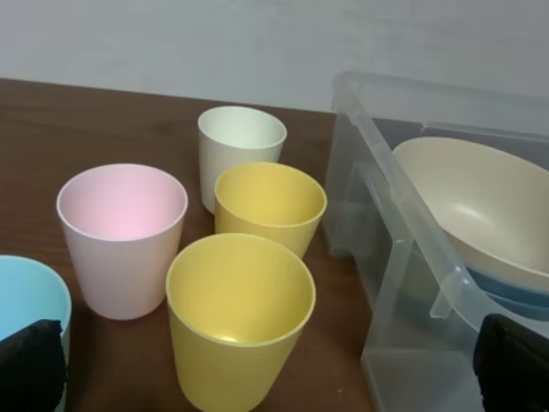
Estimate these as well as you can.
**Which direction, right or left, would the pink cup at column 121, row 202 need to go to end up on the other side of the white cup at column 242, row 133 as seen by the camera?**
Right.

**If the image gets a direction arrow showing which way the pink cup at column 121, row 202 must move to reach the gripper, does it point right or left?**
Right.

